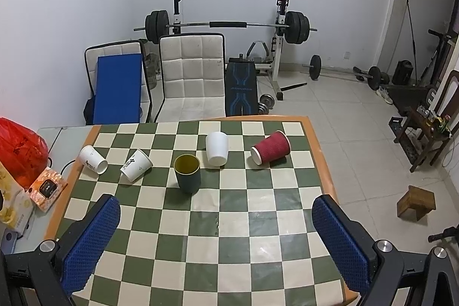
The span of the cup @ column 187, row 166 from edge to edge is six centimetres.
